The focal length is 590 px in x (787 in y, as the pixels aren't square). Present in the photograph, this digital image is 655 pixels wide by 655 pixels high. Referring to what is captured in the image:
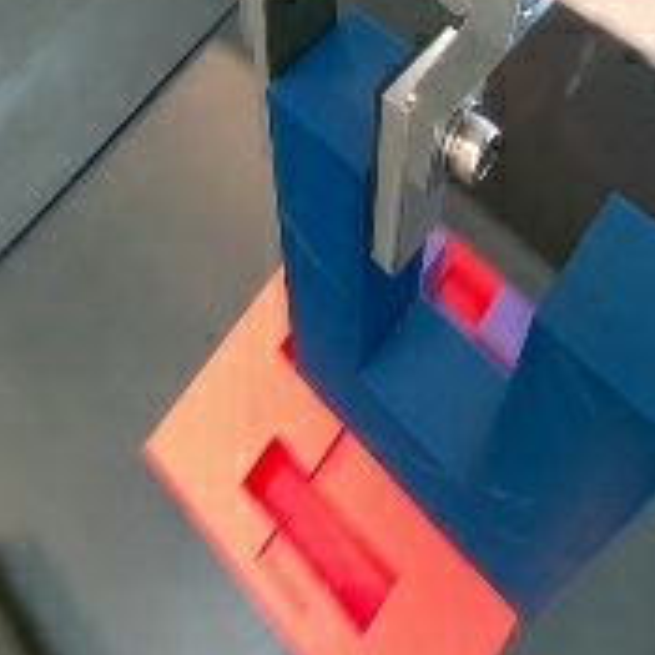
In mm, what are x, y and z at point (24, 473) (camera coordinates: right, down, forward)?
(-233, 84, 443)

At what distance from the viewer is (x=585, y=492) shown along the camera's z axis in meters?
0.12

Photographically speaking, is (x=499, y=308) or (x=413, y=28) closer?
(x=499, y=308)

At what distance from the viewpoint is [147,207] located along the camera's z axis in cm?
51.2

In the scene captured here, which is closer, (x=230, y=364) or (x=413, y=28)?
(x=230, y=364)

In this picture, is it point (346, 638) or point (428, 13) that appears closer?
point (346, 638)

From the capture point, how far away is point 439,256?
37.4cm

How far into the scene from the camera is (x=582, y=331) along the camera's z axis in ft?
0.34

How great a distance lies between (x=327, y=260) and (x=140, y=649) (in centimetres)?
33.4

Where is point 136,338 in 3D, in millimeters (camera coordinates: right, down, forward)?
(-156, 7, 474)

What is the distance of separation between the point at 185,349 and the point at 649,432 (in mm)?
406

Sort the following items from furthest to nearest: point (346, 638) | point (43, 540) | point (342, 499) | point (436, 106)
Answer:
point (43, 540) > point (342, 499) > point (346, 638) > point (436, 106)

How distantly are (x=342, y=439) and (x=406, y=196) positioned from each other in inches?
11.27

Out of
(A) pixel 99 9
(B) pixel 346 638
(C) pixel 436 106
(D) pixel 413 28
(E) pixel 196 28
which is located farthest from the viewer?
(E) pixel 196 28

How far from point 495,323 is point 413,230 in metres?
0.23

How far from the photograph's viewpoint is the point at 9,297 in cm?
49.0

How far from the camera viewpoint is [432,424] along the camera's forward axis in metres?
0.17

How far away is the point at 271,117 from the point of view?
0.14 metres

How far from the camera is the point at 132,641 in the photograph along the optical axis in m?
0.40

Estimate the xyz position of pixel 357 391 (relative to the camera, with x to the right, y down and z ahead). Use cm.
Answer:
(0.9, 1.5, 18.1)

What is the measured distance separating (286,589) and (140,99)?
14.47 inches

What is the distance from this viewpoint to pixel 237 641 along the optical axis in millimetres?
401

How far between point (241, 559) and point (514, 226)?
0.29 m
